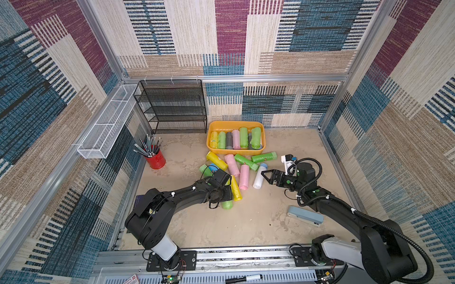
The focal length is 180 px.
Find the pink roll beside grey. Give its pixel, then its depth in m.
(236, 132), 1.154 m
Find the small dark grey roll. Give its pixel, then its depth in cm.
(229, 135), 114.4 cm
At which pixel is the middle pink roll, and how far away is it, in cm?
(244, 169), 99.4 cm
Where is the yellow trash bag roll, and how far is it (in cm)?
(214, 138), 113.0 cm
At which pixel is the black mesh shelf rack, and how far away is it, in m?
(169, 106), 1.114 m
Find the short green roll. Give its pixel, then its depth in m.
(253, 166), 1.004 m
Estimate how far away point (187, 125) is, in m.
1.23
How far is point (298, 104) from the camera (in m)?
1.13
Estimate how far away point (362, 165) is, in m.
0.91
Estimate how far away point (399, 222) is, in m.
0.71
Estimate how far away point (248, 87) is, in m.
1.03
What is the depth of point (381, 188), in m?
0.79
